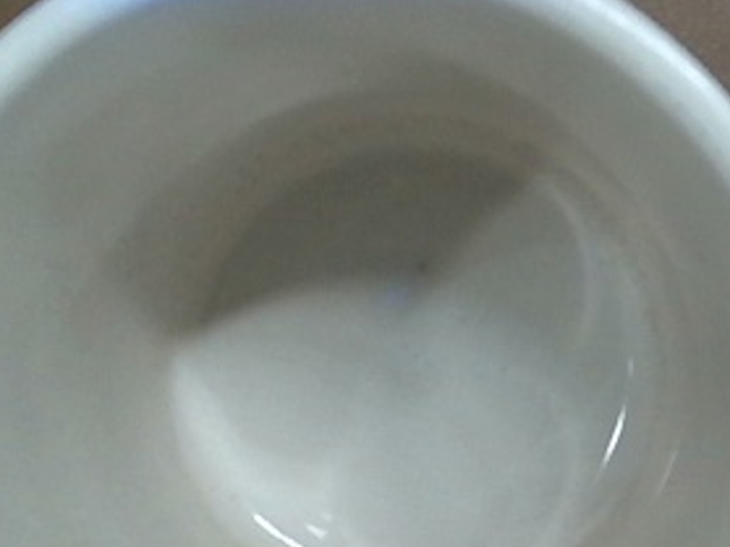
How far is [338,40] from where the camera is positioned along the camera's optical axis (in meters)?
0.12

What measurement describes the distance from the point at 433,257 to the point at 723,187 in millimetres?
84

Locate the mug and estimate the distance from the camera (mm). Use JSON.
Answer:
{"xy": [338, 404], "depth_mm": 176}

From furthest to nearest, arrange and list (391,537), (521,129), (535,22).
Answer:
(391,537) > (521,129) > (535,22)

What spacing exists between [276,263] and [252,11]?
0.07m

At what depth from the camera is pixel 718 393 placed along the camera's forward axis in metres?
0.13

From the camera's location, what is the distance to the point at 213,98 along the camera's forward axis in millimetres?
127

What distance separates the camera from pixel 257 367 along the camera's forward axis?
0.580ft

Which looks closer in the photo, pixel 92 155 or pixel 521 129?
pixel 92 155

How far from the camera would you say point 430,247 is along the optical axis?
0.17 meters

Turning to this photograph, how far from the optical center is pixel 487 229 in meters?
0.18

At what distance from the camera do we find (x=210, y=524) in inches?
6.63

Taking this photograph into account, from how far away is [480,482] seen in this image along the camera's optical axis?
172 mm

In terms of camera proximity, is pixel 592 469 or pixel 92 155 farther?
pixel 592 469

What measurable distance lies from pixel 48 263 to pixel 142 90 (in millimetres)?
25

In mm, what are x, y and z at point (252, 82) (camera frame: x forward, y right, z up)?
(128, -13, 23)

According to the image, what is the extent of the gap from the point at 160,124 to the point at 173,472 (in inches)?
2.56

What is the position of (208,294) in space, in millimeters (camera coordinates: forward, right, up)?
(174, -26, -4)
